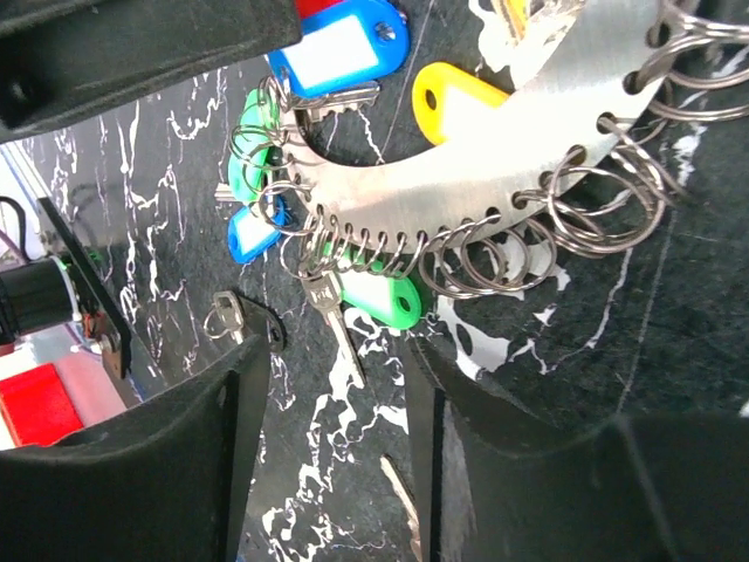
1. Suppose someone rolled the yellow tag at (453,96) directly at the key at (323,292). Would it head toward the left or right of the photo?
left
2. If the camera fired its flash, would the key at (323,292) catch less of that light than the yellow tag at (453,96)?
yes
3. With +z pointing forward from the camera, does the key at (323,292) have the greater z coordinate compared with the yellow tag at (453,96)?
yes
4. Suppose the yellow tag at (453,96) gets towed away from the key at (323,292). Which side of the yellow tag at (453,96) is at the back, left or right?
left
